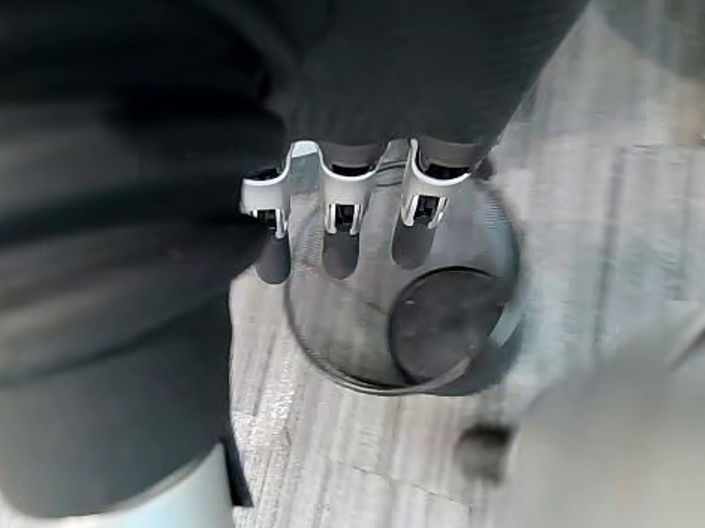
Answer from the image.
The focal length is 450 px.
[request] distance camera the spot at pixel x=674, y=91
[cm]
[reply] About 58.1cm.
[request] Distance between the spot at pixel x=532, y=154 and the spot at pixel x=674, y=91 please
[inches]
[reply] About 6.5in.
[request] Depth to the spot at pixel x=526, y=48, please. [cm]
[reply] About 6.7cm.
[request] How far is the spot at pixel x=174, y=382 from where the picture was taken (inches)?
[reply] About 2.3in.
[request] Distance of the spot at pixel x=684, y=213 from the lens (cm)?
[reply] About 54.4cm.
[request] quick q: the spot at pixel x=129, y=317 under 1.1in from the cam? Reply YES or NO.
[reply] NO.
